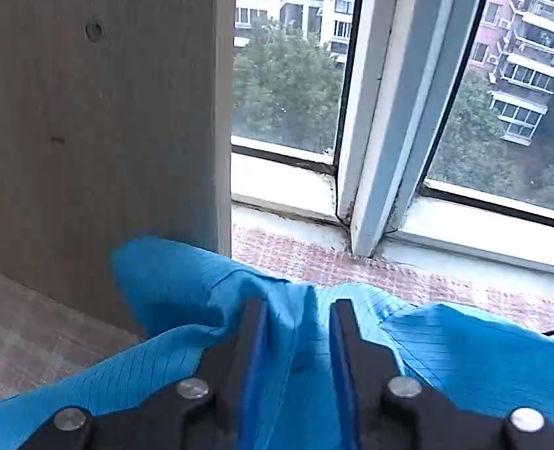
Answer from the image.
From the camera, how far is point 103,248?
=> 178 millimeters
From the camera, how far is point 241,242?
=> 261 millimeters
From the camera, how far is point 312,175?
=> 292 millimeters
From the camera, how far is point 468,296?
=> 236 millimeters
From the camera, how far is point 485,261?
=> 251 millimeters
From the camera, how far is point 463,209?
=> 263 millimeters
